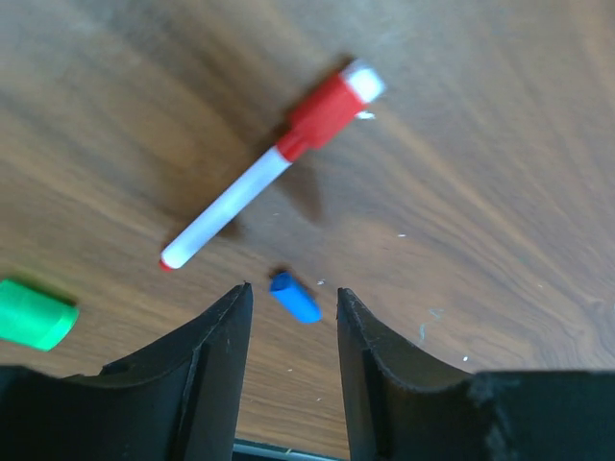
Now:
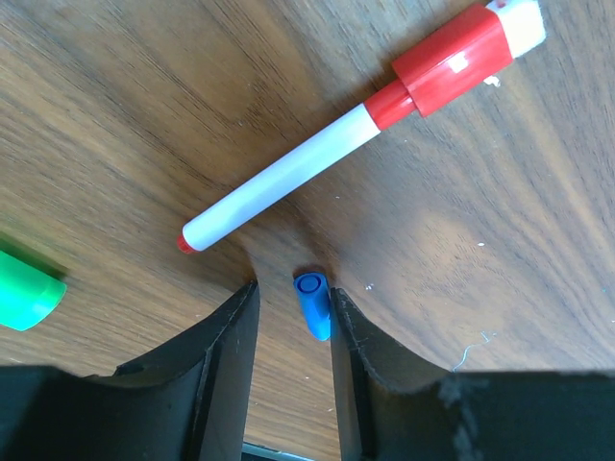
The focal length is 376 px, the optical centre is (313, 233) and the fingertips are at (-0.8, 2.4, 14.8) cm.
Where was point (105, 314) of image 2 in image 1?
[111, 332]
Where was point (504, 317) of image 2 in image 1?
[444, 294]
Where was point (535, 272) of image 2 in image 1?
[456, 252]
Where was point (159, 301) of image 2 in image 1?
[153, 315]
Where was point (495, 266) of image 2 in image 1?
[420, 251]
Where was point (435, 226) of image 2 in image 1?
[360, 226]
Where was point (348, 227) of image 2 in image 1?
[291, 236]
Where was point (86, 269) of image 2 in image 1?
[93, 296]
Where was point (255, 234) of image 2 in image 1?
[219, 251]
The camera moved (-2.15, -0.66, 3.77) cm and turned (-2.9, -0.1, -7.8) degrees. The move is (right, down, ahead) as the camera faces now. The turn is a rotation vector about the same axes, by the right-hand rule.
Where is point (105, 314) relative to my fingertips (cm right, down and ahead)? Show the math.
Same point in image 1: (111, 332)
Lens distortion: small
Without the rotation = (111, 332) rotated by (2.9, 0.1, 7.8) degrees = (104, 284)
Parallax in y = 284 − 314 = -30 px
Pixels from centre = 284 − 233 = 51 px
Depth = (focal length × move down − pixels from centre × move ahead) ÷ parallax = (376 × (-0.66) − 51 × 3.77) ÷ (-30) = (-248.16 − 192.27) ÷ (-30) = -440.43 ÷ (-30) = 14.7 cm
Right of the camera = (x − centre x) × depth ÷ focal length = (105 − 313) × 14.7 ÷ 376 = -8.1 cm
Down from the camera = (y − centre y) × depth ÷ focal length = (314 − 233) × 14.7 ÷ 376 = 3.2 cm
From the fingertips = (right, down, depth) − fingertips = (-8.1, 3.2, 14.7) − (-0.8, 2.4, 14.8) = (-7.3, 0.8, -0.1) cm
Between the fingers? no
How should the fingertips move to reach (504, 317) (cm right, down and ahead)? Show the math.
Same point in image 1: (444, 294)
Lens distortion: small
Without the rotation = (444, 294) rotated by (2.9, 0.1, 7.8) degrees = (436, 292)
Parallax in x = 436 − 504 = -68 px
Pixels from centre = 436 − 313 = 123 px
Depth = (focal length × move right − pixels from centre × move ahead) ÷ parallax = (376 × (-2.15) − 123 × 3.77) ÷ (-68) = (-808.4 − 463.71) ÷ (-68) = -1272.11 ÷ (-68) = 18.7 cm
Right of the camera = (x − centre x) × depth ÷ focal length = (504 − 313) × 18.7 ÷ 376 = 9.5 cm
Down from the camera = (y − centre y) × depth ÷ focal length = (317 − 233) × 18.7 ÷ 376 = 4.2 cm
From the fingertips = (right, down, depth) − fingertips = (9.5, 4.2, 18.7) − (-0.8, 2.4, 14.8) = (10.3, 1.8, 3.9) cm
Between the fingers? no
